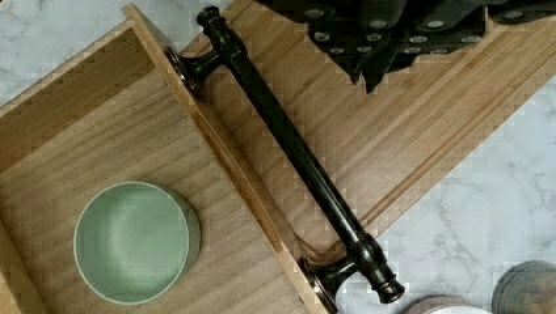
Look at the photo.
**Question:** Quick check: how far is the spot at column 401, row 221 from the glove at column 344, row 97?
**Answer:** I don't see a glove.

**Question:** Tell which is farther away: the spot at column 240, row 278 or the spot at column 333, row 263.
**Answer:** the spot at column 240, row 278

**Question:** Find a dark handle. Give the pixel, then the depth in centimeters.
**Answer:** column 295, row 153, 36.2 centimetres

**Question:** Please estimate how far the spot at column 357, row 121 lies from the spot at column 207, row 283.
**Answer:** 23.2 centimetres

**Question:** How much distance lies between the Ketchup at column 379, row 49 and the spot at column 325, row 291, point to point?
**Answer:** I don't see the Ketchup anywhere in the frame.

